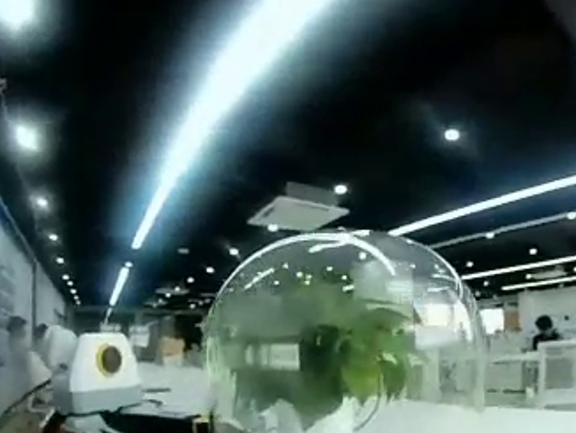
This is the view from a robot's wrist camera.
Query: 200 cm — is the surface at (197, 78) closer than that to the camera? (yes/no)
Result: No
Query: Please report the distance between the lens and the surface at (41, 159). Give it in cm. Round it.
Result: Approximately 330 cm
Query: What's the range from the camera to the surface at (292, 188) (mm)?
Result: Approximately 3995 mm
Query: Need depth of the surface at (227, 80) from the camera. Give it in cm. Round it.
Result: Approximately 261 cm
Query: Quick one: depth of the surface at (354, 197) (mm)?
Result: Approximately 4114 mm
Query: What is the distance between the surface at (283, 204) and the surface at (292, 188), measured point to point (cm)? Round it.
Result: Approximately 21 cm
